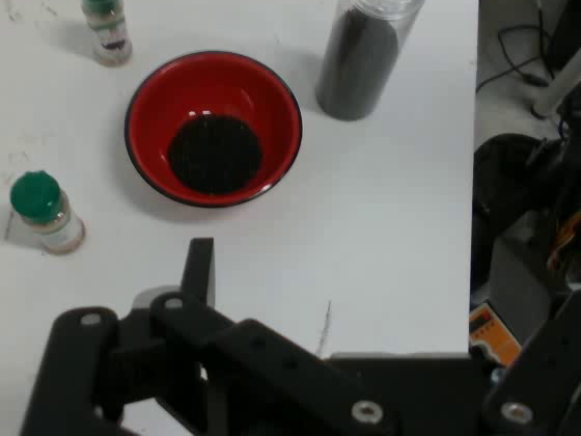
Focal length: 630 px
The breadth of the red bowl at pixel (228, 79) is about 15.4 cm.
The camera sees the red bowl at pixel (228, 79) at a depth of 59.1 cm.
